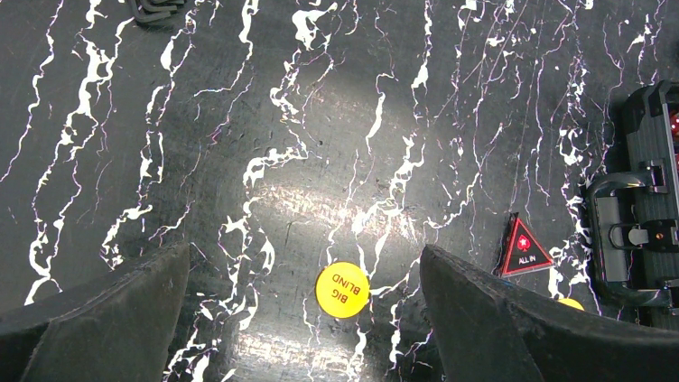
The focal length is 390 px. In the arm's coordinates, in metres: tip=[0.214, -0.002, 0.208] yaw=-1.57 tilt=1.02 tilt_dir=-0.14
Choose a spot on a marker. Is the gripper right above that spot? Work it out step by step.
Marker: at (525, 249)
Where the gripper would land: (254, 253)
Error right in the picture ≈ 0.268 m
Error up in the picture ≈ 0.005 m
Picture right, in the arm's axes = (cos(yaw), sin(yaw)) = (cos(-1.57), sin(-1.57)) = (0.001, -1.000)
Picture up, in the arm's axes = (-sin(yaw), cos(yaw)) = (1.000, 0.001)
Move = error right · picture right + error up · picture up = 0.268 · (0.001, -1.000) + 0.005 · (1.000, 0.001) = (0.005, -0.268) m
Target = tip + move = (0.214, -0.002) + (0.005, -0.268) = (0.219, -0.270) m
Length of the move = √(0.005² + (-0.268)²) = 0.268 m
Lined up (within 0.02 m)? 0.268 ≥ 0.02, so no
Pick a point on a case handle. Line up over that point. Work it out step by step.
Case handle: at (597, 242)
Where the gripper would land: (254, 253)
Error right in the picture ≈ 0.353 m
Error up in the picture ≈ 0.013 m
Picture right, in the arm's axes = (cos(yaw), sin(yaw)) = (cos(-1.57), sin(-1.57)) = (0.001, -1.000)
Picture up, in the arm's axes = (-sin(yaw), cos(yaw)) = (1.000, 0.001)
Move = error right · picture right + error up · picture up = 0.353 · (0.001, -1.000) + 0.013 · (1.000, 0.001) = (0.013, -0.353) m
Target = tip + move = (0.214, -0.002) + (0.013, -0.353) = (0.227, -0.355) m
Length of the move = √(0.013² + (-0.353)²) = 0.353 m
Lined up before moving (within 0.02 m)? 0.353 ≥ 0.02, so no
